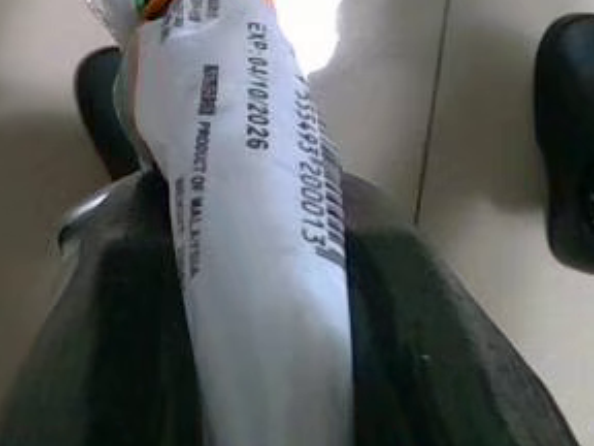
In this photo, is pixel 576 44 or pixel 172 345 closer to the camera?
pixel 172 345

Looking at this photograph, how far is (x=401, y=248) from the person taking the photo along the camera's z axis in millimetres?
73

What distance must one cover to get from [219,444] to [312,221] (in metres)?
0.019

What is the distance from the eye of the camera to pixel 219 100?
7.8 cm

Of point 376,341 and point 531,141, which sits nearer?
point 376,341

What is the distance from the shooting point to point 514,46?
648 mm

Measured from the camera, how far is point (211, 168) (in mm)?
72

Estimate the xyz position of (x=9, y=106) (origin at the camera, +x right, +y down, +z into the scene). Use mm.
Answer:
(-215, -86, 595)

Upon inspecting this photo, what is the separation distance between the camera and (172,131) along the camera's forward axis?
0.255ft

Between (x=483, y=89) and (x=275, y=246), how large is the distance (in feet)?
1.998

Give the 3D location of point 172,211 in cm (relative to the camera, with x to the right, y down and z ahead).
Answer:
(-1.1, -0.1, 7.1)

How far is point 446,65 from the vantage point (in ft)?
2.107

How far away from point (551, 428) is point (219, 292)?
26 mm

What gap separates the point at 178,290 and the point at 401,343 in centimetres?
1.7

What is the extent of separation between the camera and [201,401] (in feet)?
0.208

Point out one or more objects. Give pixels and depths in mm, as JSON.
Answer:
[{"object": "rolled plastic packet", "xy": [203, 104], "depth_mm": 78}]

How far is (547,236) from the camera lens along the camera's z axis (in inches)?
26.88
